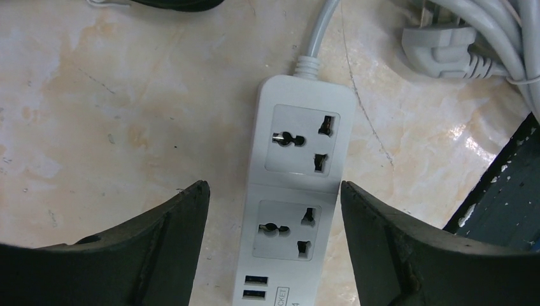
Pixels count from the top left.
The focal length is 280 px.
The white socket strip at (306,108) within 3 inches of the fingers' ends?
Yes.
